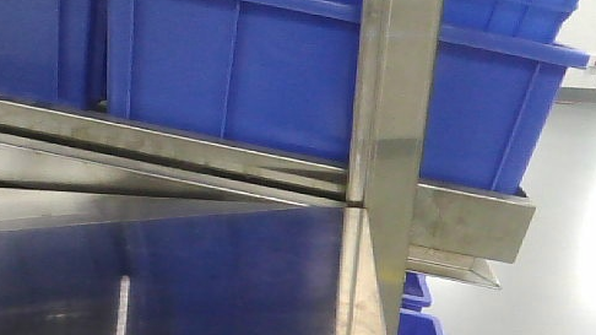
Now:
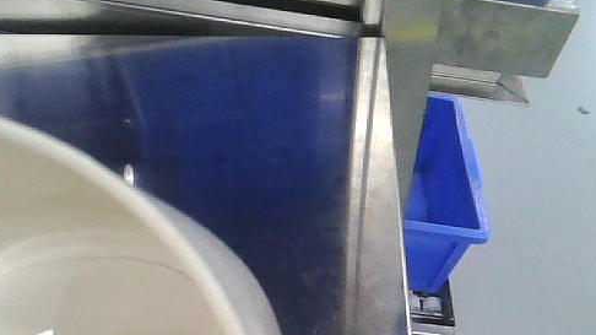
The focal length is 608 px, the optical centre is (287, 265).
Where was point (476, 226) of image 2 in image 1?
out of view
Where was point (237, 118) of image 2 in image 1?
[233, 251]
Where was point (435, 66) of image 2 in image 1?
[412, 250]
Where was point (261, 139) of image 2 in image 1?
[255, 265]
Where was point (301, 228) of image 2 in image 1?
[288, 328]
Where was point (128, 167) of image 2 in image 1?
[128, 278]
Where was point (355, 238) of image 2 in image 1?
out of view
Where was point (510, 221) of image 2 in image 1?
out of view
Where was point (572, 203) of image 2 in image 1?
out of view
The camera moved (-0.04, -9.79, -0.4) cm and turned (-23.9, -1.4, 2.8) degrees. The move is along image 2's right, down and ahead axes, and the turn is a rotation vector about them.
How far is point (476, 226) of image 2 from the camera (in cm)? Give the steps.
Same point in image 1: out of view, so can't triangulate
Depth by eye: about 96.5 cm
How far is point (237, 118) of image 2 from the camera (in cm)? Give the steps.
Same point in image 1: (233, 251)
Lens distortion: small
Corrected for the turn = (233, 251) rotated by (23.9, 1.4, -2.8) degrees = (236, -18)
Parallax in y = -18 - 118 = -136 px
Pixels from centre = -18 - 265 = -283 px
Depth = (focal length * move down - pixels from centre * move ahead) / parallax = (608 * (-9.79) - (-283) * (-0.4)) / (-136) = (-5952.32 - 113.2) / (-136) = -6065.52 / (-136) = 44.6 cm
